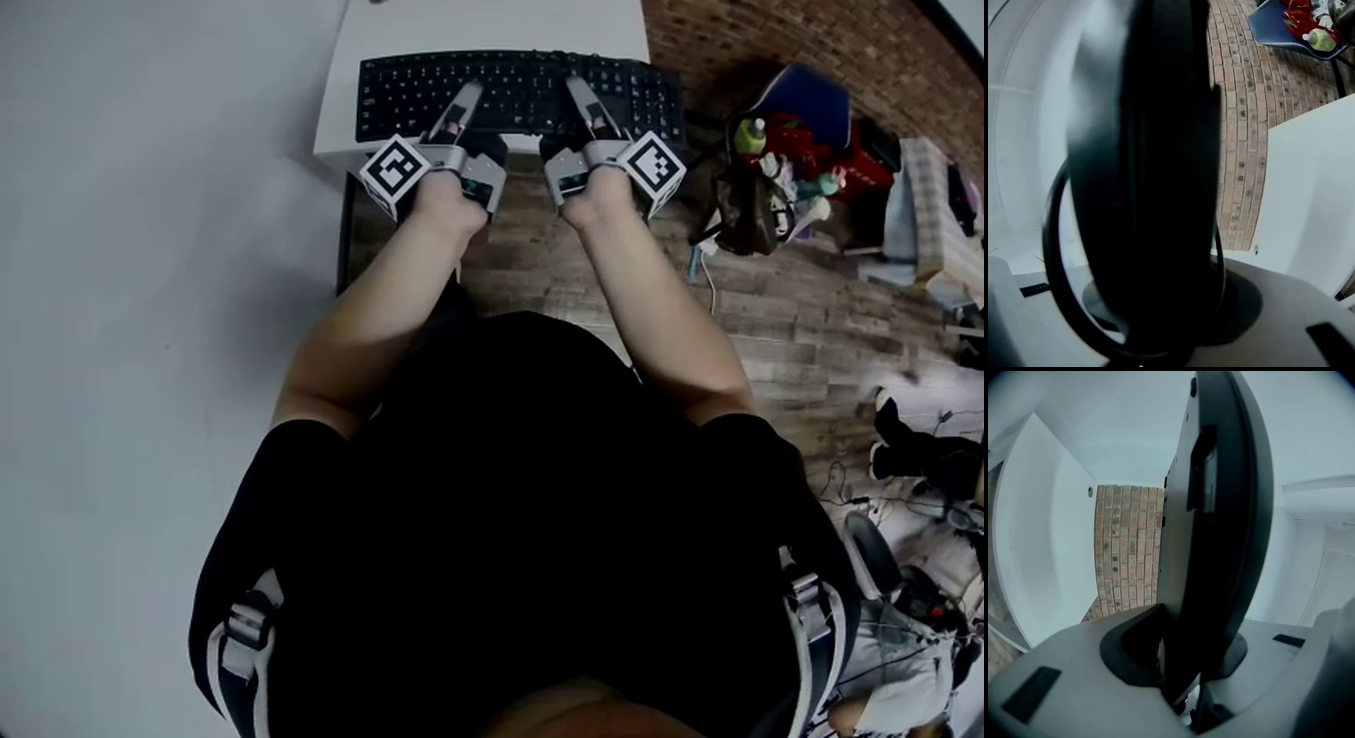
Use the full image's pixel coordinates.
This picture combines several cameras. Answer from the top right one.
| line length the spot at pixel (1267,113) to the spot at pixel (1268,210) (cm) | 66.1 |
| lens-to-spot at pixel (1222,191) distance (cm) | 90.2 |
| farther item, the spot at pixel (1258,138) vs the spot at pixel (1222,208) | spot at pixel (1222,208) |
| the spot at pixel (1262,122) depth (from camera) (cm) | 72.4 |
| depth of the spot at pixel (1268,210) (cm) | 70.1 |
